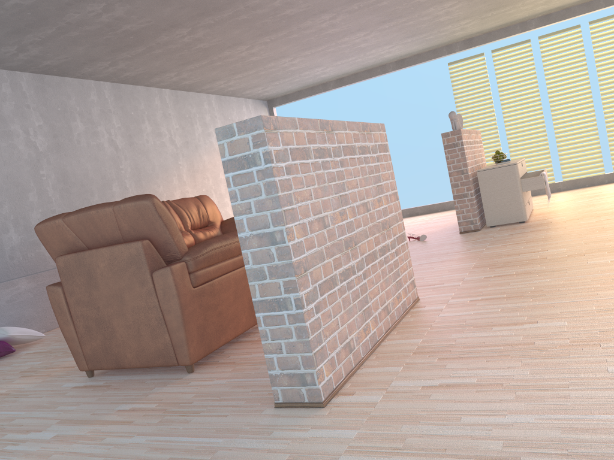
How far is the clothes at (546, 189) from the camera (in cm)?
545.3
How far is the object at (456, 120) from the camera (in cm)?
569.5
